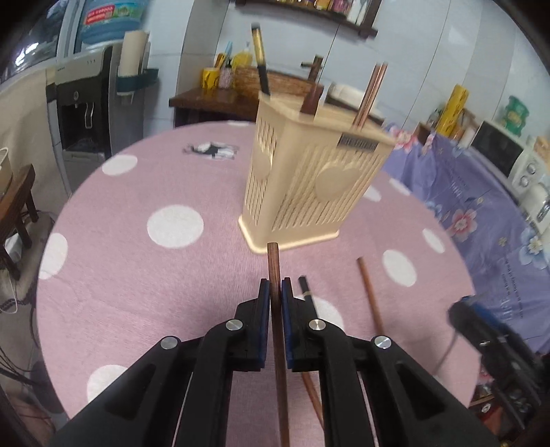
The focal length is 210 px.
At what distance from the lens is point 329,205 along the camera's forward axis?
223mm

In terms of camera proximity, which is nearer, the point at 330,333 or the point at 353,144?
the point at 330,333

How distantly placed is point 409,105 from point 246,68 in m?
0.989

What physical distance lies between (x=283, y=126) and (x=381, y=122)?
0.709 meters

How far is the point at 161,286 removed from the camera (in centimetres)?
17.7

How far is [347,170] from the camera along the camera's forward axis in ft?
0.605

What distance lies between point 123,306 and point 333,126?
0.237 metres

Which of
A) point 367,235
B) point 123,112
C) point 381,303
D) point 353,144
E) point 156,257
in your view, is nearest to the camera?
point 353,144

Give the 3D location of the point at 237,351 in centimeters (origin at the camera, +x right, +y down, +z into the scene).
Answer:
(-1.4, 4.4, 6.7)

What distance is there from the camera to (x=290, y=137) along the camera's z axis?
13.8 centimetres

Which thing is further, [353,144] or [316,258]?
[316,258]

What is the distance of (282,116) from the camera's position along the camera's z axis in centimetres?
13.5

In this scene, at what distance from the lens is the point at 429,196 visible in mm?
840

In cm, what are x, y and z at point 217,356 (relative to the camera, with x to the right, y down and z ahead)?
(-2.0, 4.3, 6.1)

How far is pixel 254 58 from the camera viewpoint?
84.3cm

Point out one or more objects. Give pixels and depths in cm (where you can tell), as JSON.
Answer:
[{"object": "holder", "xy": [309, 186], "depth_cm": 18.3}, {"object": "bench", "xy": [22, 188]}]

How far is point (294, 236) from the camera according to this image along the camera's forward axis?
0.244m

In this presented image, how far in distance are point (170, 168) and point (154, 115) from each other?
681 millimetres
